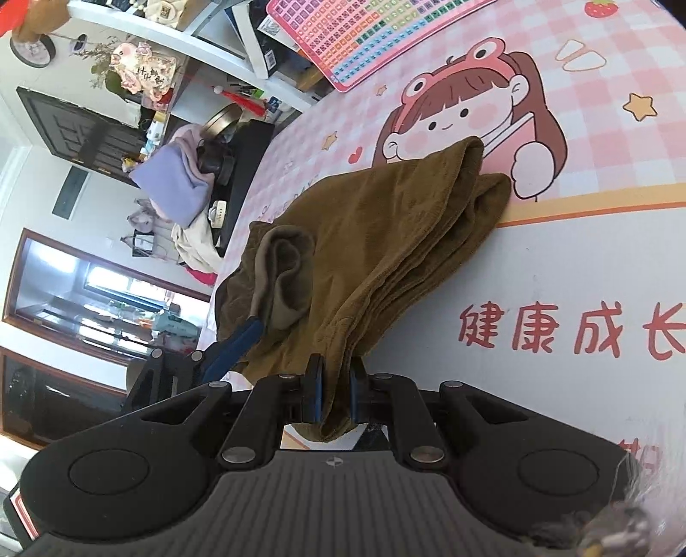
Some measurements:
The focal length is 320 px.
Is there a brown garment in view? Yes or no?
yes
